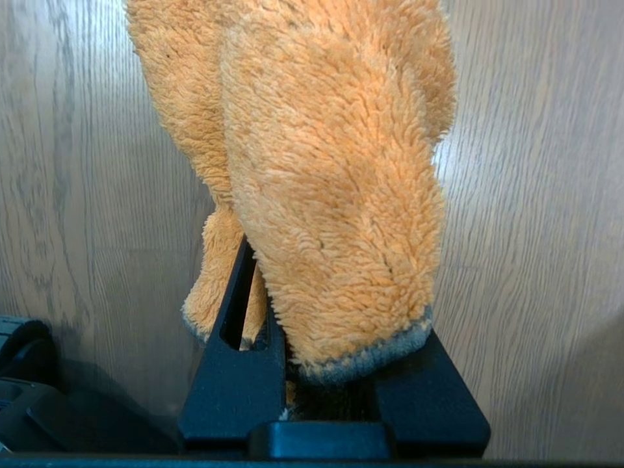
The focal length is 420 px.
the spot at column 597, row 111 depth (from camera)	53.1 centimetres
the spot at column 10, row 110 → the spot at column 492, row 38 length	59.3 centimetres
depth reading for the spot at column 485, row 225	54.5 centimetres
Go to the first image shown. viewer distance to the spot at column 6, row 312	53.3 centimetres
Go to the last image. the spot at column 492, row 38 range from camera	50.8 centimetres
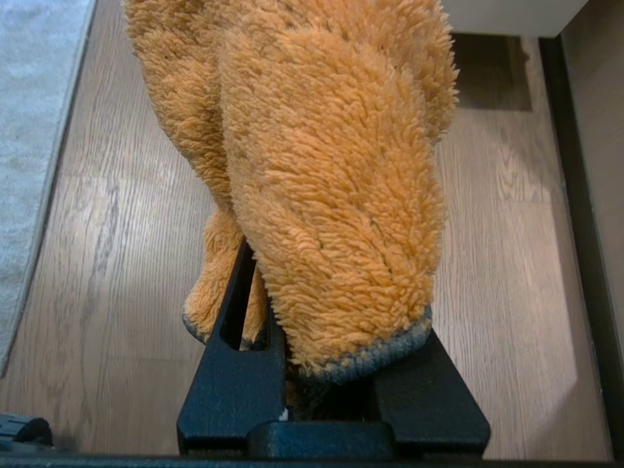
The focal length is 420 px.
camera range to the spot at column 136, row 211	69.3 centimetres
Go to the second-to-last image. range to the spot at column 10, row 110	49.0 centimetres
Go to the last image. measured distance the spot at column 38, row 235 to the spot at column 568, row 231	91.1 centimetres
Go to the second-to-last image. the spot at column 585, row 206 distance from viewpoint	55.0 centimetres
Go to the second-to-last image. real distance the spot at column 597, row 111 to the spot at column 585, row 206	11.4 centimetres
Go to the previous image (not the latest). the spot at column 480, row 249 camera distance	55.0 centimetres
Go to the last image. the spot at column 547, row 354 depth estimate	69.8 centimetres
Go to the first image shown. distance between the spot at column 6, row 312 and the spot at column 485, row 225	64.3 centimetres
